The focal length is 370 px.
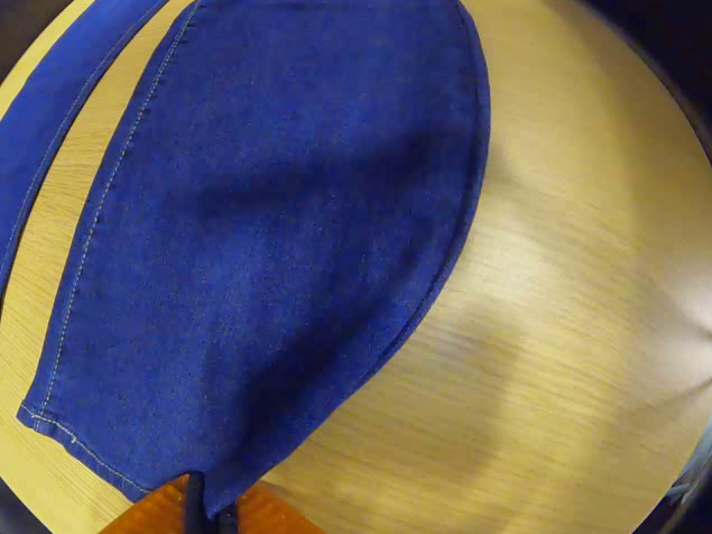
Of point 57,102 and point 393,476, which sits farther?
point 57,102

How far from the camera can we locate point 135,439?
0.105 metres

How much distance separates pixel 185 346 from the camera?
0.112m

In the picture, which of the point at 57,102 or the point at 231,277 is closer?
the point at 231,277

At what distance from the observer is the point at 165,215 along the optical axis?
0.127 metres

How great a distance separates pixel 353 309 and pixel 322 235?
2.8cm

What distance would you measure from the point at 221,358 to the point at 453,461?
0.086 metres

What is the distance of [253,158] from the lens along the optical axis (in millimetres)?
125

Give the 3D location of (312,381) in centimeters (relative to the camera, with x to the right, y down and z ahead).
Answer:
(-1.2, 3.9, 10.4)

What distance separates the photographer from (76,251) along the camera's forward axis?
13.0 centimetres

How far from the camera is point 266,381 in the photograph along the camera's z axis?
10.6 centimetres

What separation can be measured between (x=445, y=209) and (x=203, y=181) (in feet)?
0.292

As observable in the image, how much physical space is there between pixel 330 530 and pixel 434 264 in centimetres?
10.3

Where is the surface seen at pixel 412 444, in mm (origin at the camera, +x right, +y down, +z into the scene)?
(22, 59, 98)

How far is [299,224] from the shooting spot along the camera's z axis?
0.384 ft

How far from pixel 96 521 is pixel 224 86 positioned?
0.246m

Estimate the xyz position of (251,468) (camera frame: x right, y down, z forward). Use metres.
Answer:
(-0.029, 0.075, 0.097)

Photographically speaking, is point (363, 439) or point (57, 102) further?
point (57, 102)

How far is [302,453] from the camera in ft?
0.331

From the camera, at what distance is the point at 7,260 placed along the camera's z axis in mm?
143
